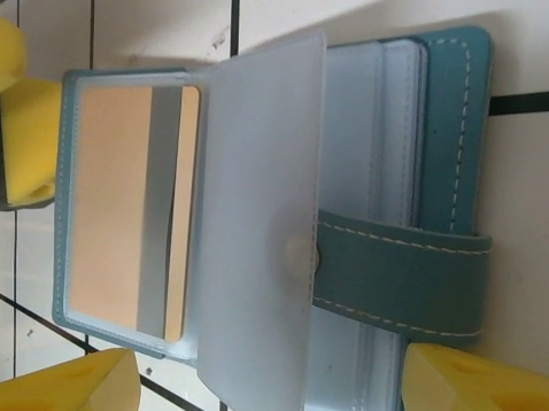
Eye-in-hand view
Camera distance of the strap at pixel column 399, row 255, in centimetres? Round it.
about 9cm
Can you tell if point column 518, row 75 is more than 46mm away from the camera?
yes
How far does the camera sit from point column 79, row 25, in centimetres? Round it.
about 22cm
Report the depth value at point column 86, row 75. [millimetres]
about 166mm
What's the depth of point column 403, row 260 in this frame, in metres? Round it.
about 0.09m
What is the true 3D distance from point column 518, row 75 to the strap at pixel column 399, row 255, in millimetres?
about 44mm
